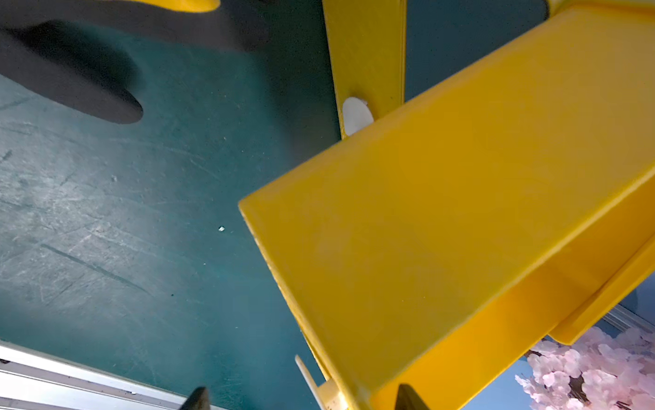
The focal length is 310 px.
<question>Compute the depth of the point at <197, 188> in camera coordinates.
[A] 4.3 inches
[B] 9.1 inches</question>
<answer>[B] 9.1 inches</answer>
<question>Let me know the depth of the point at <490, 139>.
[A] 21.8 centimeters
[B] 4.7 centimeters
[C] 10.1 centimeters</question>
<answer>[C] 10.1 centimeters</answer>
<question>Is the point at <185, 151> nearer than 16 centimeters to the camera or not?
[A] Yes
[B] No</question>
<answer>[B] No</answer>
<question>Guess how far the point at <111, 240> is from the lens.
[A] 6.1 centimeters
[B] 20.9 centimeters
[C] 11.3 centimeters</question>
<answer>[B] 20.9 centimeters</answer>
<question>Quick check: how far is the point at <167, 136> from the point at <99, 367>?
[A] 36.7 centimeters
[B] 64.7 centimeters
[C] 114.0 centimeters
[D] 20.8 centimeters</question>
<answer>[D] 20.8 centimeters</answer>
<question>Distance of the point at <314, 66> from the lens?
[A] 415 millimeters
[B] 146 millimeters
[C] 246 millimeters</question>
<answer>[C] 246 millimeters</answer>
